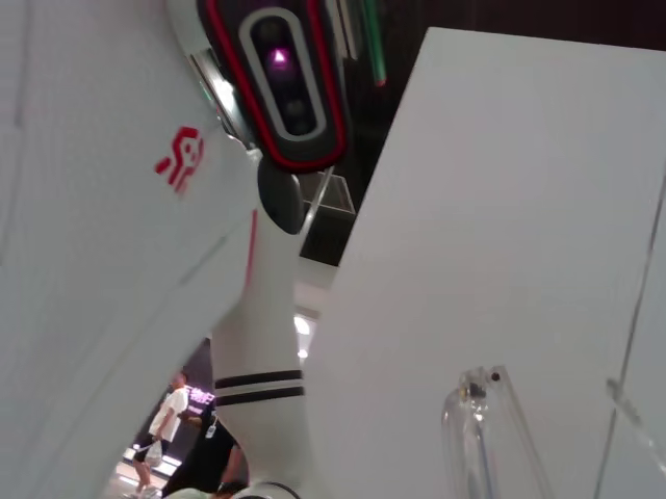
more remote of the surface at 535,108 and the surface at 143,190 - the surface at 535,108
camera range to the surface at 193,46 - 26.8 cm
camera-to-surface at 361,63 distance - 349.0 cm
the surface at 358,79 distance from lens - 363.2 cm
